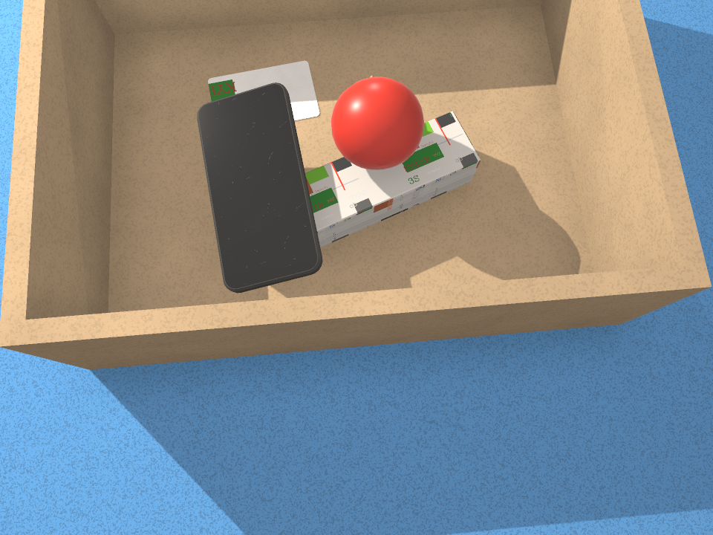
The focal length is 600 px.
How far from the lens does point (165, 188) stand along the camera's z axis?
18.97 inches

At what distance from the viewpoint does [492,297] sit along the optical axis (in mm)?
340

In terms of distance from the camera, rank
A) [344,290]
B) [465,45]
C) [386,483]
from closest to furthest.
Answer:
[386,483] < [344,290] < [465,45]

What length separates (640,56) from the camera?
384 mm

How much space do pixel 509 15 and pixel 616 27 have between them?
14.8 centimetres

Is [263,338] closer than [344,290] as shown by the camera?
Yes

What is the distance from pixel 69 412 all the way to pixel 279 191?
8.73 inches

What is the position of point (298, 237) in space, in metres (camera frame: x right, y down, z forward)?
(-0.040, -0.020, 0.409)

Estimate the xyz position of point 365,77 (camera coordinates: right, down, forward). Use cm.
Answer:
(0.7, -16.1, 51.1)

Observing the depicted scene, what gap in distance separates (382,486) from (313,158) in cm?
25.7

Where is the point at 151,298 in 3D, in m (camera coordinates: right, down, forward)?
(-0.155, 0.023, 0.458)

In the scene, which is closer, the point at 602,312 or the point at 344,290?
the point at 602,312

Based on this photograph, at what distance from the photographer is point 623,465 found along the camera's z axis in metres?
0.431

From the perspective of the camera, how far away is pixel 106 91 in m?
0.489

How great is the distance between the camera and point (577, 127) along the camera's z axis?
0.475 m

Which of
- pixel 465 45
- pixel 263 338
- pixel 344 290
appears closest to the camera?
pixel 263 338

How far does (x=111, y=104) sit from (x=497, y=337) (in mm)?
364

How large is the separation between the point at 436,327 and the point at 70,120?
0.941 feet

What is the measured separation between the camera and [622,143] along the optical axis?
40.6 centimetres

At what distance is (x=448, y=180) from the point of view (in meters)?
0.457

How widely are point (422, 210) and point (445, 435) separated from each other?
0.172 metres

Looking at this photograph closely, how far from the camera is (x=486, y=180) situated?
486 millimetres
